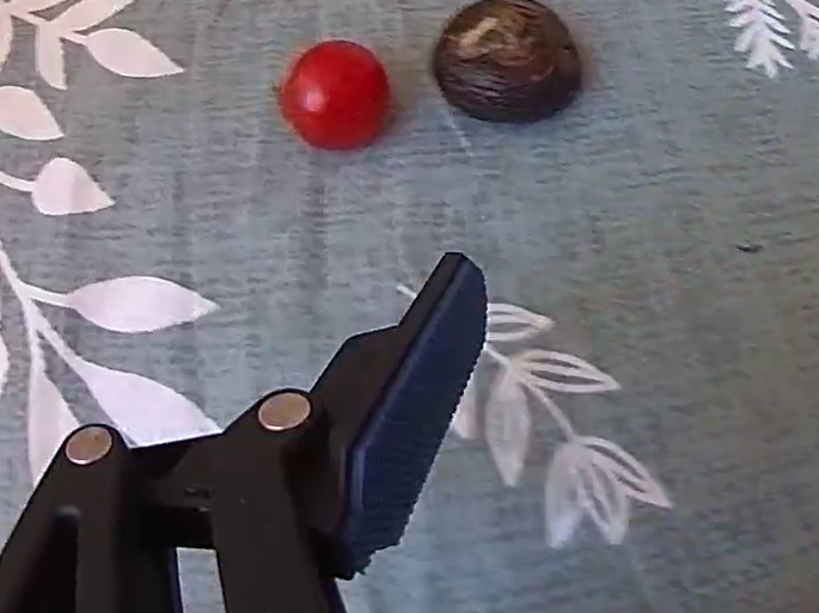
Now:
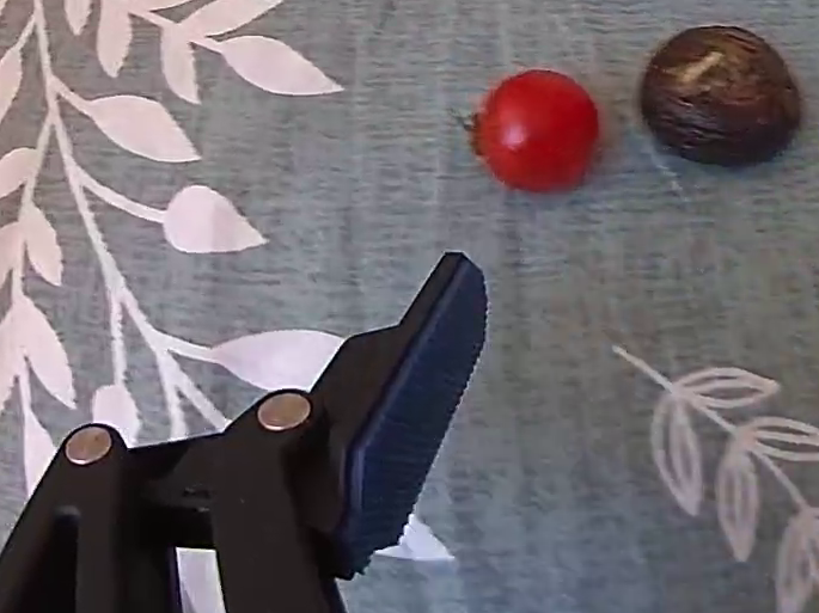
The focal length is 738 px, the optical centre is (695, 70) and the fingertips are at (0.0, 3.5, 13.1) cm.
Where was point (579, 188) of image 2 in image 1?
[373, 146]
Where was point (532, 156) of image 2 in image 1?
[329, 117]
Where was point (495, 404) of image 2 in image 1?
[291, 335]
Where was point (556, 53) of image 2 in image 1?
[367, 30]
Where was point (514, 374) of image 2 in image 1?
[310, 309]
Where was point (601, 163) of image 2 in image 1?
[395, 124]
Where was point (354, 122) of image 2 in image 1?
[191, 98]
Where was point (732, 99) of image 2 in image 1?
[508, 60]
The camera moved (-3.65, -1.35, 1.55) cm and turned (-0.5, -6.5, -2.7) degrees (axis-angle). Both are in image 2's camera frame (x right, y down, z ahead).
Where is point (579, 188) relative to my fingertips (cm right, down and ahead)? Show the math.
Same point in image 1: (373, 146)
Lens distortion: too large to triangulate
Depth by eye ≈ 17.6 cm
Right of the camera = (x - centre x) × depth / focal length = (579 - 695) × 17.6 / 738 = -2.8 cm
Down from the camera = (y - centre y) × depth / focal length = (188 - 70) × 17.6 / 738 = 2.8 cm
From the fingertips = (right, down, depth) - fingertips = (-2.8, 2.8, 17.6) - (0.0, 3.5, 13.1) = (-2.8, -0.7, 4.5) cm
Is that point where the fingertips would close? no
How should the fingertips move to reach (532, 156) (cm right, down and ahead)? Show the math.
Same point in image 1: (329, 117)
Lens distortion: too large to triangulate
Depth by eye ≈ 16.1 cm
Right of the camera = (x - centre x) × depth / focal length = (532 - 695) × 16.1 / 738 = -3.6 cm
Down from the camera = (y - centre y) × depth / focal length = (156 - 70) × 16.1 / 738 = 1.9 cm
From the fingertips = (right, down, depth) - fingertips = (-3.6, 1.9, 16.1) - (0.0, 3.5, 13.1) = (-3.6, -1.6, 3.0) cm
Is that point where the fingertips would close? no
